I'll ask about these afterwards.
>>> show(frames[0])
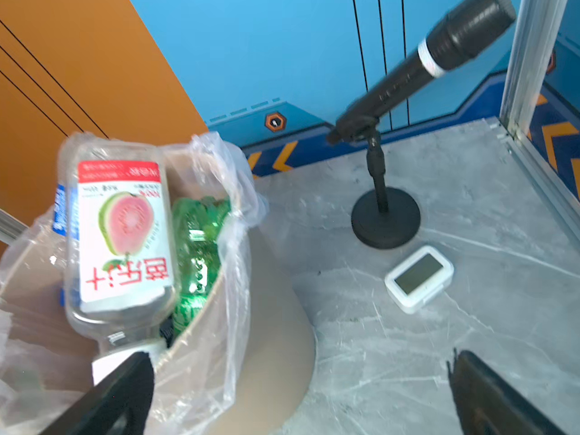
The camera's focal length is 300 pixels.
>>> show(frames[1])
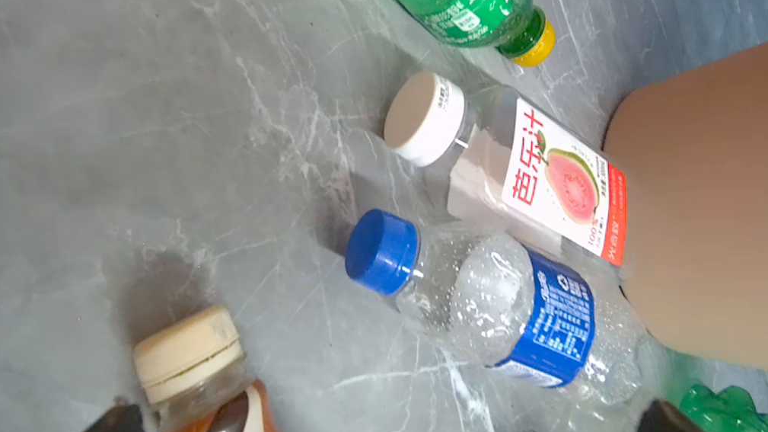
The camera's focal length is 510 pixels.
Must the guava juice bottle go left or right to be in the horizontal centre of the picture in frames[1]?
Left

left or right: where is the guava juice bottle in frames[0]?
Left

